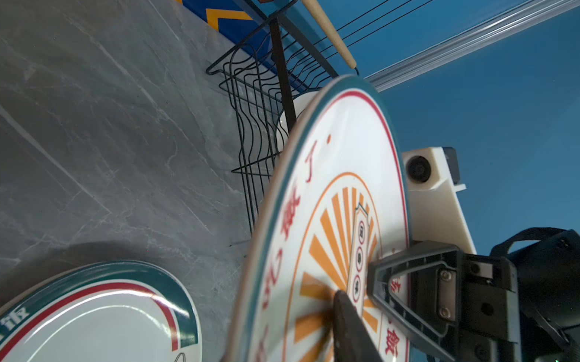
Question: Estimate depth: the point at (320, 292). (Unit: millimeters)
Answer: 87 mm

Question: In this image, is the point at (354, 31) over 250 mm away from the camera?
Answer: yes

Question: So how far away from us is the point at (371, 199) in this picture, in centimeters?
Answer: 14 cm

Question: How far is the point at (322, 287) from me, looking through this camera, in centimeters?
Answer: 9 cm

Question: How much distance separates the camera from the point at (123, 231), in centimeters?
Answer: 27 cm

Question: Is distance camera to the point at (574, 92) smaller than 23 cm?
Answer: no

